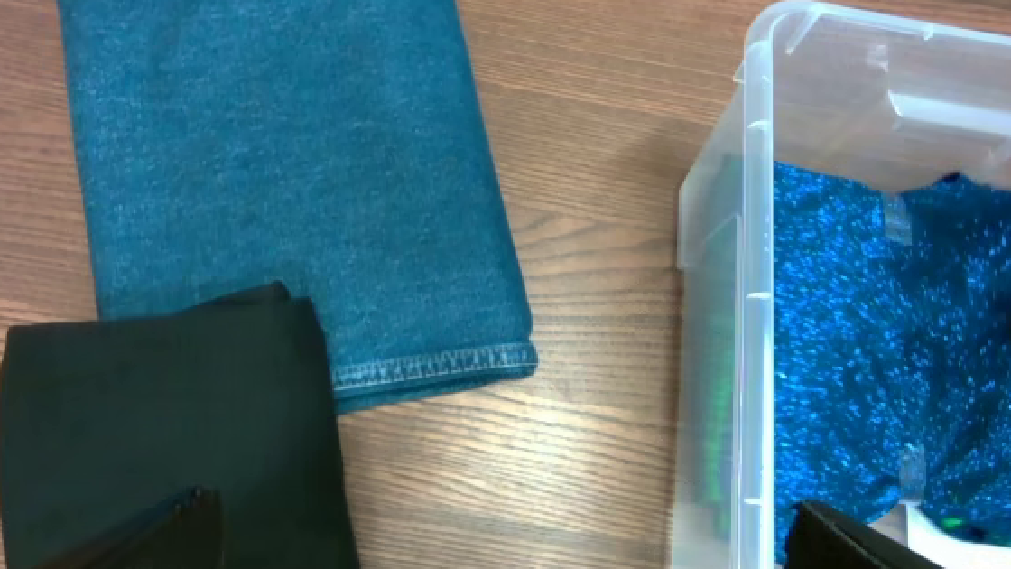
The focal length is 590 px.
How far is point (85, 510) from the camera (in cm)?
25.0
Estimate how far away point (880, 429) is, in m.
0.319
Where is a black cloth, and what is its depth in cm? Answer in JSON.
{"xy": [157, 405], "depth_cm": 25.6}
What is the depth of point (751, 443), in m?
0.222
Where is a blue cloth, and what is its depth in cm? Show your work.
Pixel: (280, 143)
Edge pixels: (87, 216), (489, 159)
Size in pixels = √((489 − 87)² + (216 − 159)²) = 406 px
Actual size ≈ 22.1 cm
Distance from the camera = focal length × actual size ÷ size in pixels = 590 × 22.1 ÷ 406 = 32.1 cm
